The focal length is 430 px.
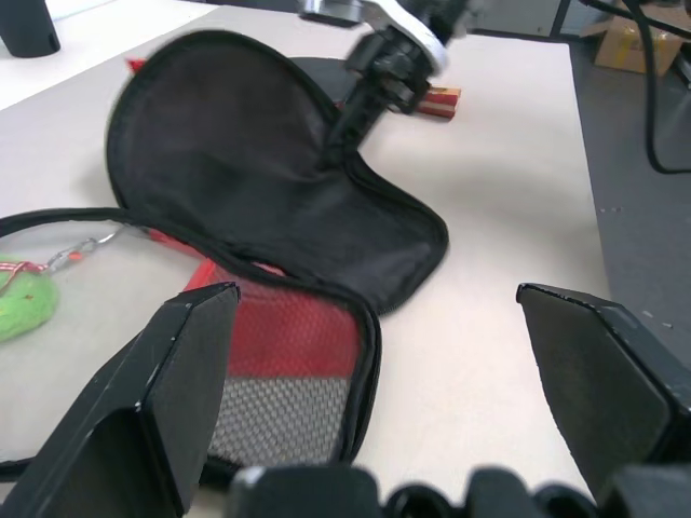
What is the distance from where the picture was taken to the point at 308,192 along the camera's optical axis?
0.329 metres

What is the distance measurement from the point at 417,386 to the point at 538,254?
147 millimetres

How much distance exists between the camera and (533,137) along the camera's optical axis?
42.5cm

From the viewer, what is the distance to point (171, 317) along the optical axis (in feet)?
0.242

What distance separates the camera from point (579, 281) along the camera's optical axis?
28.7 centimetres

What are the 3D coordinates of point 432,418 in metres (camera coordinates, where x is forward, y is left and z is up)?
(0.214, -0.043, -0.079)

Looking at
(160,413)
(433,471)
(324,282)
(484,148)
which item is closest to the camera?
(160,413)

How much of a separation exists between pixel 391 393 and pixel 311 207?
0.155 meters

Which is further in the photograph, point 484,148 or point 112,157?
point 484,148

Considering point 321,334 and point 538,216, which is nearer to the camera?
point 321,334

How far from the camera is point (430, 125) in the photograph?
0.433 meters

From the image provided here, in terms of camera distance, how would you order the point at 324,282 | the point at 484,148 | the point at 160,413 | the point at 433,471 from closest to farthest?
the point at 160,413 → the point at 433,471 → the point at 324,282 → the point at 484,148

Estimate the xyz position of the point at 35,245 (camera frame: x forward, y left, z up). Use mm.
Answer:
(288, 214, 11)

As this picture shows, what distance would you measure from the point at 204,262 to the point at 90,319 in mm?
74

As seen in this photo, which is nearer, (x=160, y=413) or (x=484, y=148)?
(x=160, y=413)

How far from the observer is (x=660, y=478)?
0.166 ft

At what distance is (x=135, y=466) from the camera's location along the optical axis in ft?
0.200

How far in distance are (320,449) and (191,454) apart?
0.437 feet

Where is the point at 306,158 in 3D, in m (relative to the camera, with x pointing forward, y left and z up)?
(0.344, 0.033, 0.084)

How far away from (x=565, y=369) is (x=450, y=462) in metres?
0.137

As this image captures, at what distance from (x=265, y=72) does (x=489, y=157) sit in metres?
0.213

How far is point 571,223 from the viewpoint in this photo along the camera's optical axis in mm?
330

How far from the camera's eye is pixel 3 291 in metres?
0.261
